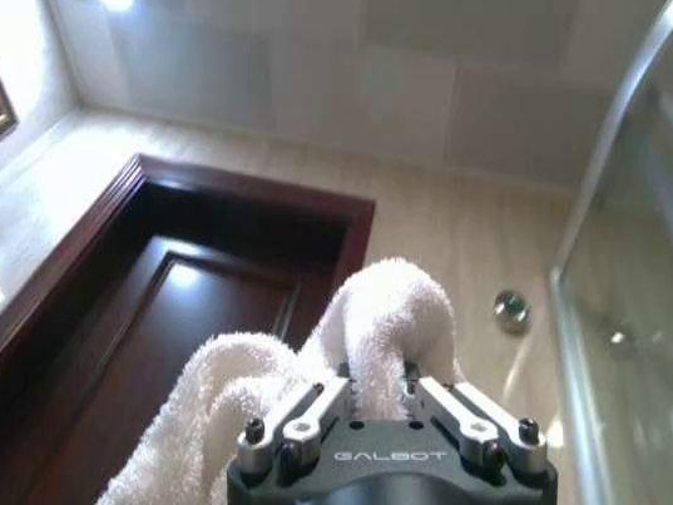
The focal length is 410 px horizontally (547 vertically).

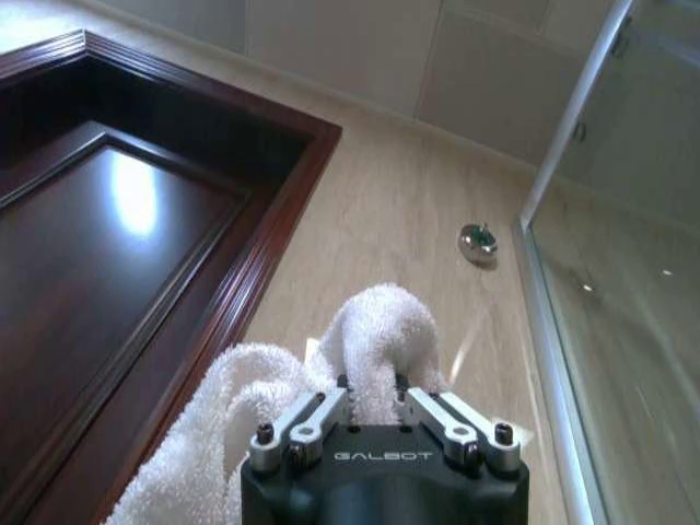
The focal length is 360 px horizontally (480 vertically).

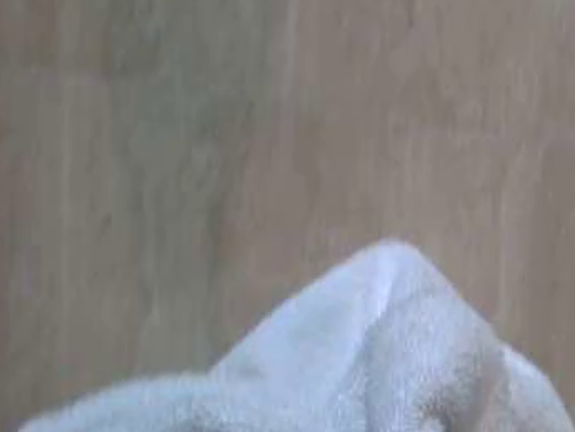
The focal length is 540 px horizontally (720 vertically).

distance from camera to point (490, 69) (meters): 0.30
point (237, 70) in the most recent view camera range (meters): 0.32
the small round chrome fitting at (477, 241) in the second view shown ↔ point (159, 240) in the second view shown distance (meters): 0.74
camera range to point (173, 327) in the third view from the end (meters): 1.15
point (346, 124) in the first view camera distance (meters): 1.43
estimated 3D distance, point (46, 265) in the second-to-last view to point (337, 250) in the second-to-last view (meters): 0.57
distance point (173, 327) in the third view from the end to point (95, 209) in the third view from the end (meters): 0.37
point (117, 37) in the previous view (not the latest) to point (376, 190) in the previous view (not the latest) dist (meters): 0.97
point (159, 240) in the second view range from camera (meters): 0.80
